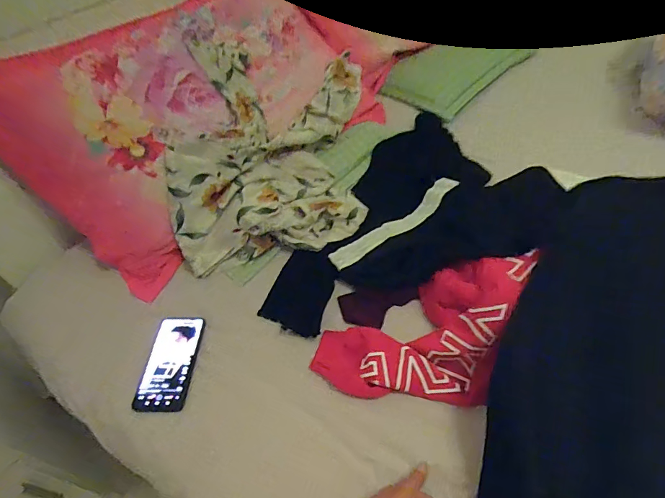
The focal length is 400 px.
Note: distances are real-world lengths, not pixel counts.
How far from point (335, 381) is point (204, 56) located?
624mm

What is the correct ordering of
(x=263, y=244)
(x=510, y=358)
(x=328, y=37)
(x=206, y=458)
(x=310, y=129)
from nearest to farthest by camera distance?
(x=510, y=358) → (x=206, y=458) → (x=263, y=244) → (x=310, y=129) → (x=328, y=37)

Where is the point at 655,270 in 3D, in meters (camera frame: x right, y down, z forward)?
(0.403, 0.027, 0.500)

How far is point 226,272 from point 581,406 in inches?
22.71

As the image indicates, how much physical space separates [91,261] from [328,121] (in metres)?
0.544

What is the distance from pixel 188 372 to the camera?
651 millimetres

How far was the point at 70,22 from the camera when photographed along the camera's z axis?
0.600 m

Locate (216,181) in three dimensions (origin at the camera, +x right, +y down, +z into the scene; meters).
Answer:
(-0.207, -0.120, 0.716)

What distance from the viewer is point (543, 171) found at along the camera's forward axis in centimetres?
67.6

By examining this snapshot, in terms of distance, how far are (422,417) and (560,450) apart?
19.3 centimetres

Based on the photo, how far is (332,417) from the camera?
1.940ft

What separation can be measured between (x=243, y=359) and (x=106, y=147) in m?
0.421

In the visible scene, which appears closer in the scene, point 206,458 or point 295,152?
point 206,458

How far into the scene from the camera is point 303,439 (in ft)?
1.902

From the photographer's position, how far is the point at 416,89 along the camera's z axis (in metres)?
1.025

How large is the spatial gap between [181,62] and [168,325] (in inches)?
18.63

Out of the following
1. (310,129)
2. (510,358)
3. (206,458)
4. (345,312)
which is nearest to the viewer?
(510,358)

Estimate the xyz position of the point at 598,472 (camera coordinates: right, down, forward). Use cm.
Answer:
(26.6, 22.4, 40.2)

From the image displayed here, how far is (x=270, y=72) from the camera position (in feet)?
2.602

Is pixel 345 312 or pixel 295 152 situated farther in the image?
pixel 295 152

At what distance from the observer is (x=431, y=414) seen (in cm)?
58.0

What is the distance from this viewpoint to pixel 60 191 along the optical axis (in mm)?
699

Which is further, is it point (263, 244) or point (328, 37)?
point (328, 37)
